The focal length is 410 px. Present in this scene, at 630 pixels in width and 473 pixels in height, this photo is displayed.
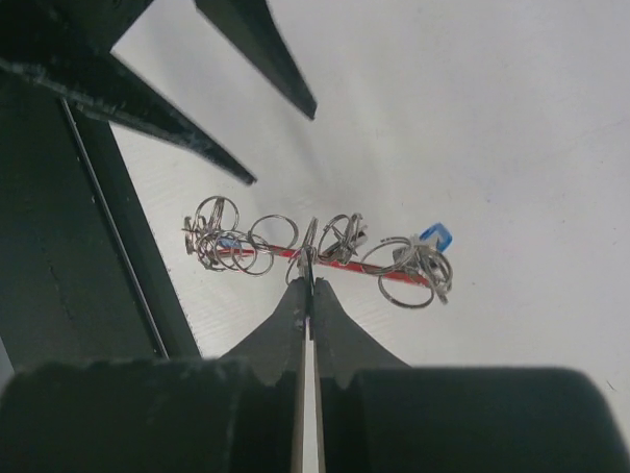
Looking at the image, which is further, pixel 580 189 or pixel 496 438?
pixel 580 189

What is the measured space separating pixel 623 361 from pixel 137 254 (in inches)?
18.21

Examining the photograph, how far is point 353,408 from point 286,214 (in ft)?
1.112

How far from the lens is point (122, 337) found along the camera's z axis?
371mm

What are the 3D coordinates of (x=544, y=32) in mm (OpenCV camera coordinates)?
(212, -188, 375)

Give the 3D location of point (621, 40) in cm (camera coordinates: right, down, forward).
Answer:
(28.3, -18.1, 37.6)

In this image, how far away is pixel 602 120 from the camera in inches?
14.76

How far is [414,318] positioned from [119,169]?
307 millimetres

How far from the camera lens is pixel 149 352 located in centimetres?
37.2

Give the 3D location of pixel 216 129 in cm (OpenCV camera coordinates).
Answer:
(-9.1, -9.8, 37.4)

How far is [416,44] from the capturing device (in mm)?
374

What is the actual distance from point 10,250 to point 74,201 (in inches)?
2.90

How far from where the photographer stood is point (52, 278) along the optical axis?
1.213 ft

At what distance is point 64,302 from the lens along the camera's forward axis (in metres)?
0.370

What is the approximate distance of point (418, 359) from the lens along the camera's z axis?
0.374 meters

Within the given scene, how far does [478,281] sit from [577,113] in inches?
7.13

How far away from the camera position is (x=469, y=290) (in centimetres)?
37.4

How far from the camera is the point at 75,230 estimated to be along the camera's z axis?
0.371m

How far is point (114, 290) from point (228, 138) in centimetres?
17.6

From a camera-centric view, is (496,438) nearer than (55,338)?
Yes
